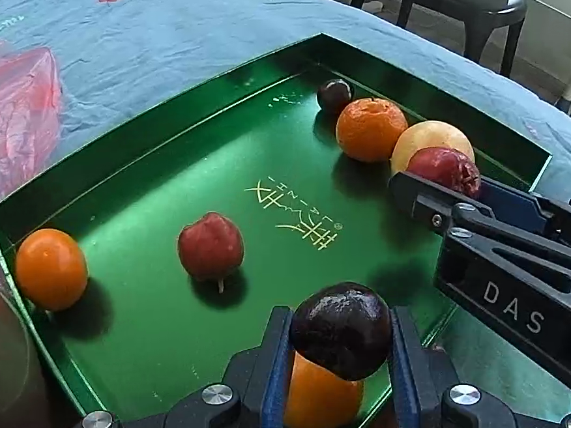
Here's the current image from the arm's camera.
Input: If a divider is placed between the small red fruit seen at (x=210, y=248) and the dark purple fruit seen at (x=340, y=328), on which side of it in the image does the small red fruit seen at (x=210, y=248) end up, left or right?
Output: left
Input: From the camera's angle, does the dark purple fruit seen at (x=340, y=328) head right if it's pushed away from the small red fruit seen at (x=210, y=248)?
Output: yes
Input: If this photo were turned upside down, which would then appear lower in it: the dark purple fruit seen at (x=340, y=328) or the small red fruit seen at (x=210, y=248)?
Output: the small red fruit
